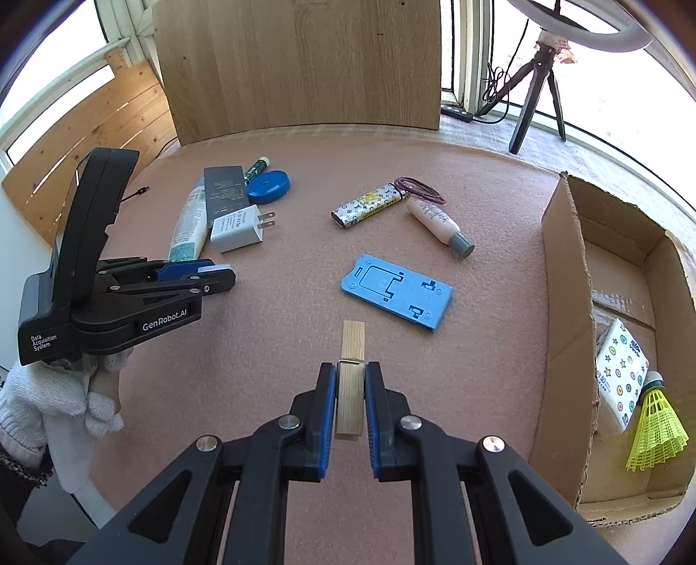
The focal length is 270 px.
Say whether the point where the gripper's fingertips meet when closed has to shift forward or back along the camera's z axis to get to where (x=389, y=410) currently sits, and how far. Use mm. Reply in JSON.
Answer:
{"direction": "back", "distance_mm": 45}

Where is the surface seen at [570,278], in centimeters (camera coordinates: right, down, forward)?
(14.9, -1.6, 13.6)

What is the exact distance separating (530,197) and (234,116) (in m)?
0.50

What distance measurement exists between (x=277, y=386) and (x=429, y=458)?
0.13 metres

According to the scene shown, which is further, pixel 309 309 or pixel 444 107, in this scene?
pixel 444 107

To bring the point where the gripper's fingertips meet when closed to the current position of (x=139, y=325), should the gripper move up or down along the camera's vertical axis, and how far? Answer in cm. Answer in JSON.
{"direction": "up", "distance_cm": 2.4}

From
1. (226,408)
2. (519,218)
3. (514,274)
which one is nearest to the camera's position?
(226,408)

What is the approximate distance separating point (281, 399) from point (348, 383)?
7.5cm

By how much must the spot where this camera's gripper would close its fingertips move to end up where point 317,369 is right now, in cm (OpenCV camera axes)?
(-2.3, 0.9, 4.6)

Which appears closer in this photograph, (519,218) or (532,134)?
(519,218)

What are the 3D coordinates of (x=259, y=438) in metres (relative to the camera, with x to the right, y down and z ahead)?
(-0.026, 0.039, 0.067)

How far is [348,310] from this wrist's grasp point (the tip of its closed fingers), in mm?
72

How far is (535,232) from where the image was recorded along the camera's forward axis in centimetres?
20.9

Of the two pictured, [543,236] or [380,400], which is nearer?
[380,400]

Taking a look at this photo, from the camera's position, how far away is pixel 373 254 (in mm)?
216

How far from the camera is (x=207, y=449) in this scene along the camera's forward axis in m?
0.06

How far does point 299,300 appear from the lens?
8.03 inches

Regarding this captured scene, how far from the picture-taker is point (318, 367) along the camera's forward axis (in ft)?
0.58

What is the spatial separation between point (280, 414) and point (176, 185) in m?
0.40

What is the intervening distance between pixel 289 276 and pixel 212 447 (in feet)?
0.55

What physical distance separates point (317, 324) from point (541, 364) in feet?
0.55

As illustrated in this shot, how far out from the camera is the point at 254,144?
14.37 inches

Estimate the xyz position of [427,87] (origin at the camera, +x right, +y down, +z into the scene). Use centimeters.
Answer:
(10.9, -29.9, 27.4)

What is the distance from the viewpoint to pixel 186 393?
17.6 cm

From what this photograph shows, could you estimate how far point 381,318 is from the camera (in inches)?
7.40

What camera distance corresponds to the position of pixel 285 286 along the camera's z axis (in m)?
0.21

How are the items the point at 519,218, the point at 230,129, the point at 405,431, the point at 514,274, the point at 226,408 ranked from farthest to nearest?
the point at 230,129
the point at 519,218
the point at 514,274
the point at 226,408
the point at 405,431
